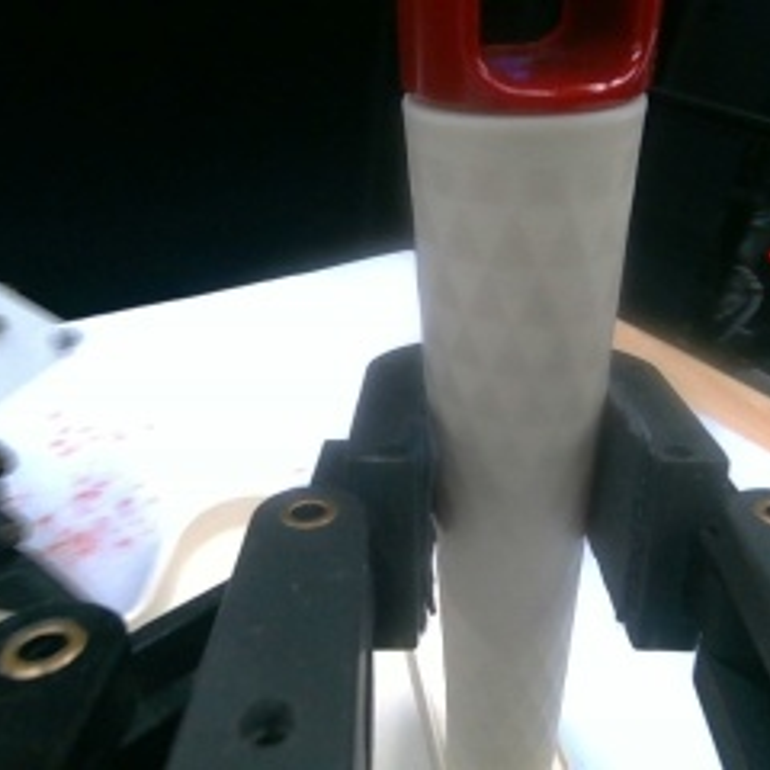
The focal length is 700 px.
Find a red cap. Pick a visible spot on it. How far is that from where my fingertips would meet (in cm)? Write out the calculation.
Where the fingertips would meet: at (503, 425), depth ≈ 11.2 cm
Red cap: at (582, 72), depth ≈ 6.5 cm
Ahead = object depth − fingertip depth = 6.5 − 11.2 = -4.7 cm
Right of the fingertips ≈ 0.4 cm
Down from the fingertips ≈ -3.6 cm
Distance = √(ahead² + right² + down²) = √((-4.7)² + 0.4² + (-3.6)²) = 5.9 cm
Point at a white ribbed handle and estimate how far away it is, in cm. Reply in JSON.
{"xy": [521, 178], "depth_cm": 6.8}
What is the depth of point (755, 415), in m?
0.464
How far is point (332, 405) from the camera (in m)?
0.383
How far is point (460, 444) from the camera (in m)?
0.086
